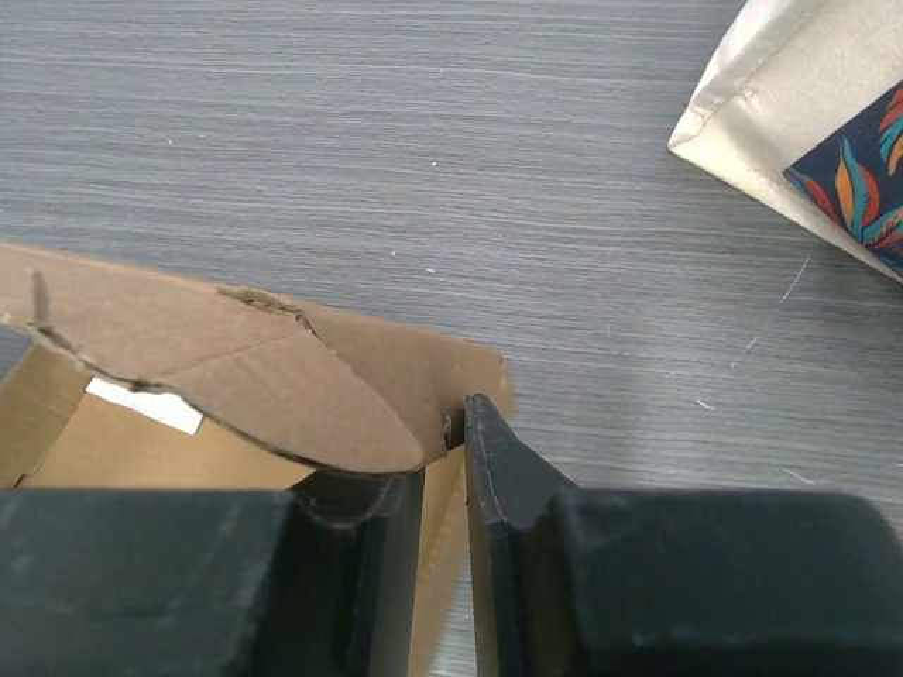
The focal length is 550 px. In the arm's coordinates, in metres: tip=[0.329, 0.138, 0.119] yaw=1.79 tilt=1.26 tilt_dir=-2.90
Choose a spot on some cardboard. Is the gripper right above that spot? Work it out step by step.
Cardboard: pixel (302, 387)
Spot straight below the gripper: (443, 404)
Error right in the image ≈ -0.014 m
Error up in the image ≈ -0.015 m (measured in the arm's xy plane; from this camera angle, the point appears above the landing spot)
Image right, in the arm's axes = (cos(yaw), sin(yaw)) = (cos(1.79), sin(1.79)) = (-0.217, 0.976)
Image up, in the arm's axes = (-sin(yaw), cos(yaw)) = (-0.976, -0.217)
Move = error right · image right + error up · image up = -0.014 · (-0.217, 0.976) + (-0.015) · (-0.976, -0.217) = (0.018, -0.010) m
New position = tip + move = (0.329, 0.138) + (0.018, -0.010) = (0.347, 0.128) m
Distance to move = √(0.018² + (-0.010)²) = 0.021 m
Lined up (within 0.02 m)? 0.021 ≥ 0.02, so no
